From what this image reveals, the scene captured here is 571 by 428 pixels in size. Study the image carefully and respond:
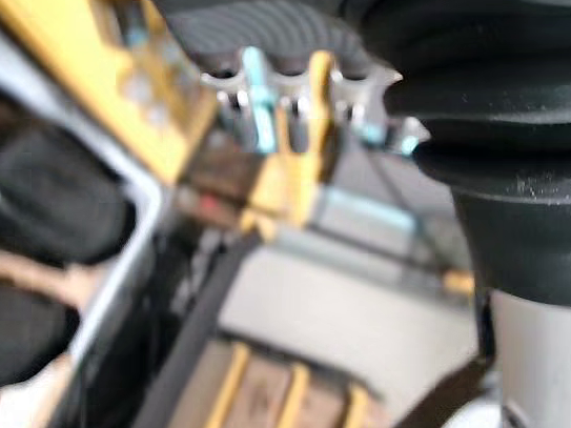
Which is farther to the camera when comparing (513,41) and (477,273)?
(477,273)

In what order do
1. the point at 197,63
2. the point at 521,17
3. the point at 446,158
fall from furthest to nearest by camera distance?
the point at 197,63 > the point at 446,158 > the point at 521,17

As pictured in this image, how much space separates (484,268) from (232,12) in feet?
0.299

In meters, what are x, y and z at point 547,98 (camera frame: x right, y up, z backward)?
(0.041, 0.018, -0.047)

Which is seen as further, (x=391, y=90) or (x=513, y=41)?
(x=391, y=90)

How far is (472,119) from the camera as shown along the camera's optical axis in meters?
0.058

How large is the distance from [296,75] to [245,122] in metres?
0.048

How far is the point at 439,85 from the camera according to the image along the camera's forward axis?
59 millimetres

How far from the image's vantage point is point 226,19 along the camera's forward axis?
0.295ft

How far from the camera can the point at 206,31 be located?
9.6cm

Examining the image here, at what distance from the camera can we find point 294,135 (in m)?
0.179

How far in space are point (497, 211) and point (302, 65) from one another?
8.5 centimetres

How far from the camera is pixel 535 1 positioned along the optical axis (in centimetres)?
4.5

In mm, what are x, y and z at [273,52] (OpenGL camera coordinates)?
(-3, 52, -105)

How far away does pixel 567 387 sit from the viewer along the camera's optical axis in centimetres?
8.5

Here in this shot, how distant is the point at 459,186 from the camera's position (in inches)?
2.58

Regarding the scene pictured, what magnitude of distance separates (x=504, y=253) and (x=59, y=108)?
19.07 inches

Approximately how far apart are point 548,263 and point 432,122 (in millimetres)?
38

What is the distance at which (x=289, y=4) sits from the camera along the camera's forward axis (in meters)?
0.081

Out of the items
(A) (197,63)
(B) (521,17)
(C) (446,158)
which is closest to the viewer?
(B) (521,17)

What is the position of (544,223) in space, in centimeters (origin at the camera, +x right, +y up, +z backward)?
(5.0, -0.2, -5.9)
